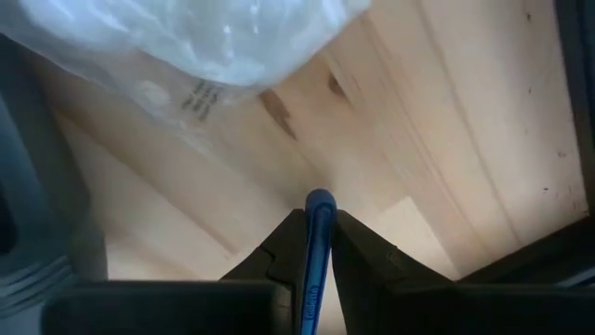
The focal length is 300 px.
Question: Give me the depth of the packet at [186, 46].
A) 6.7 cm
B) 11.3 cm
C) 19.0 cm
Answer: A

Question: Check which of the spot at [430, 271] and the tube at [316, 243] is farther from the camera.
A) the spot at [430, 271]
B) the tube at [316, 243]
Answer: B

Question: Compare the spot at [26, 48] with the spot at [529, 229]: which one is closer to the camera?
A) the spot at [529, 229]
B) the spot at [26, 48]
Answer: B

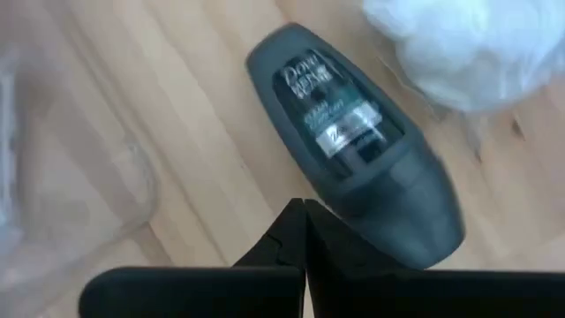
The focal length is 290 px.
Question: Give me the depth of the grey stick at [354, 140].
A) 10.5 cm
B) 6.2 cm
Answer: A

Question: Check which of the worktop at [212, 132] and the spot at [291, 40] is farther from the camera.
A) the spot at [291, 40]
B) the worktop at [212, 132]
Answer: B

